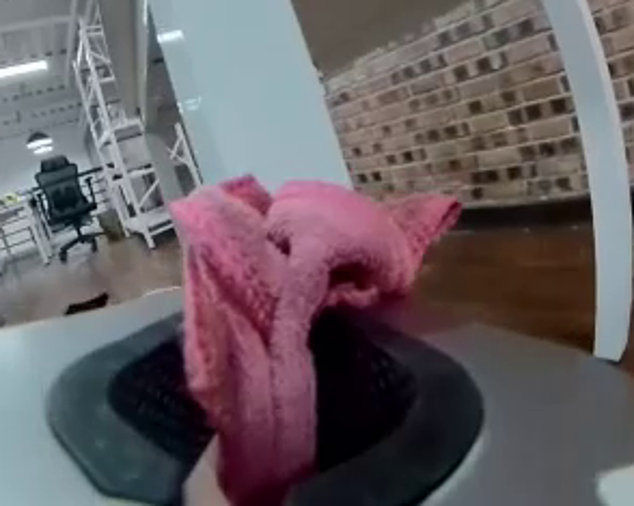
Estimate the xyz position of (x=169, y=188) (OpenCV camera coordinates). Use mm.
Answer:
(-376, -148, 773)

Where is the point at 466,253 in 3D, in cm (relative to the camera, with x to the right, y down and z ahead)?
(49.5, 2.0, 108.9)

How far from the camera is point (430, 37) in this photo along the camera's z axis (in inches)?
35.23

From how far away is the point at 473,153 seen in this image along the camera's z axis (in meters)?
1.042

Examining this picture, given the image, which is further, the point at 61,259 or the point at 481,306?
the point at 61,259

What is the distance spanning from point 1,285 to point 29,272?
0.319 m

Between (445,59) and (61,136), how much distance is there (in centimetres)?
483.6

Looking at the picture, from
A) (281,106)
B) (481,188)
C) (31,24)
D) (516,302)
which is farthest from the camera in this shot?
(31,24)

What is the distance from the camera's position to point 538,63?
2.447ft

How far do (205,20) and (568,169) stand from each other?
1124 mm

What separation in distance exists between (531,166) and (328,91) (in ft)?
2.823

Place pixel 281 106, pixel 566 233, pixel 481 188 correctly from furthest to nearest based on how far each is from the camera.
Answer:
pixel 481 188
pixel 566 233
pixel 281 106

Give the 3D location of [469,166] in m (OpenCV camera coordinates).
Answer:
(0.537, -0.270, 1.080)

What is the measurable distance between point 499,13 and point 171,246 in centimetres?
246.0

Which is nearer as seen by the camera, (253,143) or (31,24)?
(253,143)

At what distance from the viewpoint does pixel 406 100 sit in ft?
3.573

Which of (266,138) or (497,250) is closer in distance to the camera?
(266,138)

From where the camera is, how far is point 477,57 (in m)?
0.842

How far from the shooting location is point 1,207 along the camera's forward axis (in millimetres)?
2705

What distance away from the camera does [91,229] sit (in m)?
3.464

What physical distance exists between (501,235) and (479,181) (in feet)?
0.645

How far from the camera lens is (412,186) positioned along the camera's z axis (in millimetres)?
1281

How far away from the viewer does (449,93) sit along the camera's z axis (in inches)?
38.29
